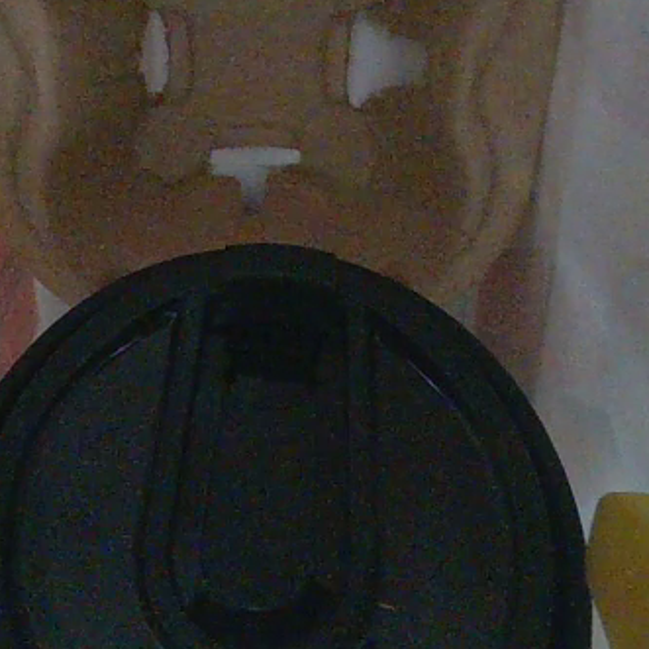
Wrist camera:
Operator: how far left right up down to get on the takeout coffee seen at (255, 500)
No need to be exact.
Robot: Right: 2 millimetres, up: 3 millimetres.
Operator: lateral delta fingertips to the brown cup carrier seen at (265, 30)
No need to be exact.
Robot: Right: 8 millimetres.
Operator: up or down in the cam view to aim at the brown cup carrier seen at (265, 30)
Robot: Up.
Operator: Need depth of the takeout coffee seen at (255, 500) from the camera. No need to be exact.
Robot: Approximately 94 millimetres.
